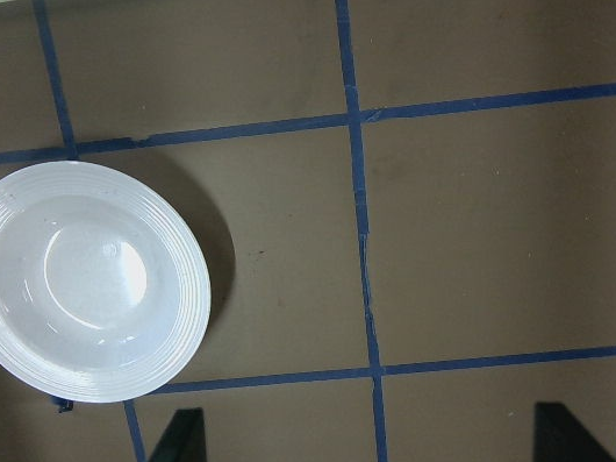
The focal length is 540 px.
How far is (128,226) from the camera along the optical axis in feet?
1.55

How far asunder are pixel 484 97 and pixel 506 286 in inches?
6.74

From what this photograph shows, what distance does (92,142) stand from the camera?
470 millimetres

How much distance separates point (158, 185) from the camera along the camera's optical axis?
18.77 inches

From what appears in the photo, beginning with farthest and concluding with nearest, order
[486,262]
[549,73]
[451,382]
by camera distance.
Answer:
[451,382]
[486,262]
[549,73]

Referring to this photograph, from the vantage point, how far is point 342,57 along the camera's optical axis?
43.6cm

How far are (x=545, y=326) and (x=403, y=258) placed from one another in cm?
14.8

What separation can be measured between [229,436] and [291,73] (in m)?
0.36

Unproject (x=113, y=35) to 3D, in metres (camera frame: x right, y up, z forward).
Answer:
(-0.159, 0.160, 0.443)

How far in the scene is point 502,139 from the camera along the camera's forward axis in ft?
1.46

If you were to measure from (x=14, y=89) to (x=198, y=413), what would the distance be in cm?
42.2

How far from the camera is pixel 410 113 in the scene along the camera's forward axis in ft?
1.46

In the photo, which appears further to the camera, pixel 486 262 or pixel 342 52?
pixel 486 262

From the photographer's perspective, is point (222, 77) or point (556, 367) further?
point (556, 367)

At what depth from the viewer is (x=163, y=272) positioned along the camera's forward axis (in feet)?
1.58

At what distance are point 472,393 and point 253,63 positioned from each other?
0.36 m

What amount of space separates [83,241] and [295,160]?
204mm

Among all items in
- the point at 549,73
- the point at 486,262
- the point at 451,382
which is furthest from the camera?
the point at 451,382

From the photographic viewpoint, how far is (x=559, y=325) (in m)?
0.49

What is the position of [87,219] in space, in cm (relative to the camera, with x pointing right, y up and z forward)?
(-19.2, 1.0, 47.6)

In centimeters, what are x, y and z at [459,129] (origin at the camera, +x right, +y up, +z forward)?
(12.8, 8.5, 44.6)

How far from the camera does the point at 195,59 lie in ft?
1.46

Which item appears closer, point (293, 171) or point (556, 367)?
point (293, 171)
